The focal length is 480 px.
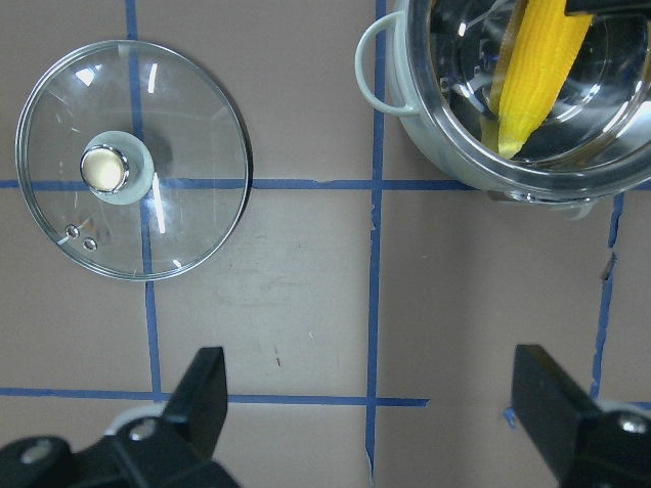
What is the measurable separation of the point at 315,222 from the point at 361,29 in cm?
19.0

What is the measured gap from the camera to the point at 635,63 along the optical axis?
0.390 meters

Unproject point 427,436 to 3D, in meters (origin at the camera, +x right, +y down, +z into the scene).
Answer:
(0.113, 0.214, 0.529)

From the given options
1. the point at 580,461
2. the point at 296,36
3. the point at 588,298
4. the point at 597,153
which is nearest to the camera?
the point at 580,461

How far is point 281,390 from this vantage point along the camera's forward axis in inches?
20.84

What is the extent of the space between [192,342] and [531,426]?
17.53 inches

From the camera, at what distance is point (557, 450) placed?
0.115 metres

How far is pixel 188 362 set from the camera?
52.9 cm

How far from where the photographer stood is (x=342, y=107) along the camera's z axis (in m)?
0.466

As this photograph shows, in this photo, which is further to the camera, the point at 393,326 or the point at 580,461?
the point at 393,326

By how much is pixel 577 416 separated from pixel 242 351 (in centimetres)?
44.9

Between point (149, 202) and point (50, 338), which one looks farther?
point (50, 338)

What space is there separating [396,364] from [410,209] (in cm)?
16.9

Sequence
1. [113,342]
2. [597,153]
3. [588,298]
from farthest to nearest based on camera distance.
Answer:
[113,342] > [588,298] > [597,153]

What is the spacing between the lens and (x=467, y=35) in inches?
16.11

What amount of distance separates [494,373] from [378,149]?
0.881 ft

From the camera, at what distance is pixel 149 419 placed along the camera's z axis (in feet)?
0.342

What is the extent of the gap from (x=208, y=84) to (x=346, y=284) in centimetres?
24.3

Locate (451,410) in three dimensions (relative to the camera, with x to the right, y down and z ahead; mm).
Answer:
(138, 182, 521)

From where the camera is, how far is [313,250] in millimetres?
496

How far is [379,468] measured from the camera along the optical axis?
541 millimetres

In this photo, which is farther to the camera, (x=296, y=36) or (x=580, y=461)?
(x=296, y=36)

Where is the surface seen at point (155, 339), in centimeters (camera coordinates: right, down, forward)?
(-18.6, 10.4, 52.6)
